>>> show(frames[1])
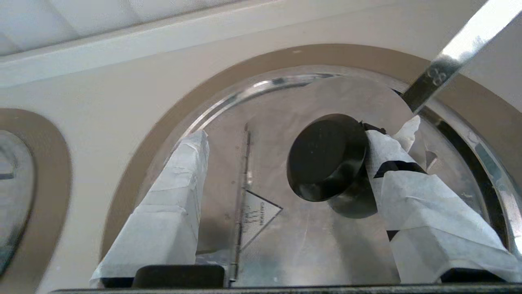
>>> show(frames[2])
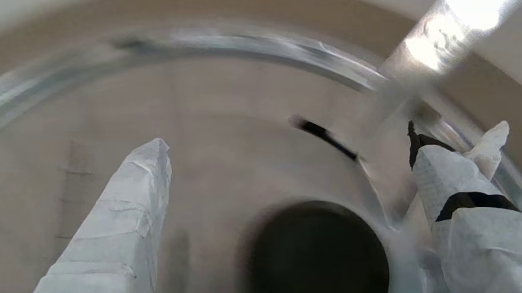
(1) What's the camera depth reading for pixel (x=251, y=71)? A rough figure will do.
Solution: about 21 cm
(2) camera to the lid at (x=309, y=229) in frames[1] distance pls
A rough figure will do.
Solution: about 17 cm
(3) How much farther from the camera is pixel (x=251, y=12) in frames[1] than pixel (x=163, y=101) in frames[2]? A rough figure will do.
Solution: 8 cm
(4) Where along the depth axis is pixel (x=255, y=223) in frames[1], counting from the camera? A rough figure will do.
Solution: about 18 cm
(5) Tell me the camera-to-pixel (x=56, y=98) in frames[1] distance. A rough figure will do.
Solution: about 30 cm
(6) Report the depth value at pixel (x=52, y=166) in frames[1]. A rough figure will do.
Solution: about 24 cm
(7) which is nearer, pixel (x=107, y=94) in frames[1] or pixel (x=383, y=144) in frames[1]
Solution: pixel (x=383, y=144) in frames[1]
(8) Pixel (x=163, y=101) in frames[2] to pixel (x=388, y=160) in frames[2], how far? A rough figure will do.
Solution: about 11 cm
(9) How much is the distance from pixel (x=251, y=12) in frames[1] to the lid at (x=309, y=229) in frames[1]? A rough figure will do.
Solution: about 23 cm
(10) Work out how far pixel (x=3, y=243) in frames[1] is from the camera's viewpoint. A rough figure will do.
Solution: about 20 cm
